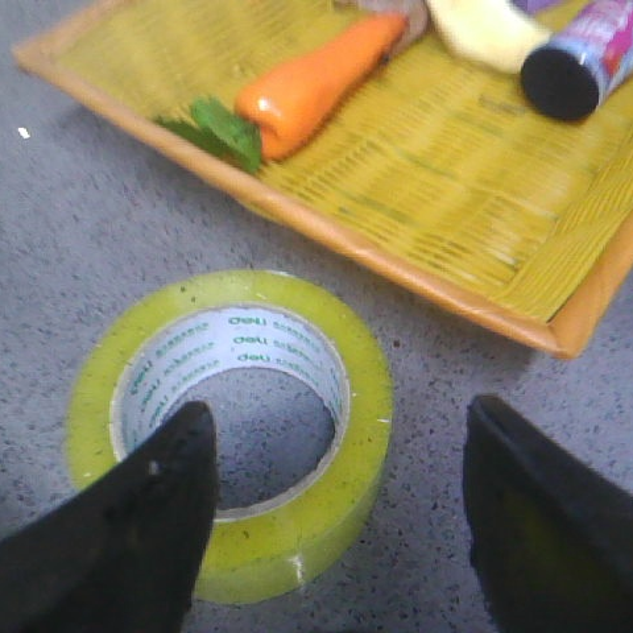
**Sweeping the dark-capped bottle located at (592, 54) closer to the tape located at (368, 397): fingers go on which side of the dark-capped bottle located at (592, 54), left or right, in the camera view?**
right

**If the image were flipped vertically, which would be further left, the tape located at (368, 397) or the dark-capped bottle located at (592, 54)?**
the tape

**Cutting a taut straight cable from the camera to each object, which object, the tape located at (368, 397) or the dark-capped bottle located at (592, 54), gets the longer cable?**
the dark-capped bottle

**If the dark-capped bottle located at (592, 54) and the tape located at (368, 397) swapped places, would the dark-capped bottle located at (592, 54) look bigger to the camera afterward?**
yes

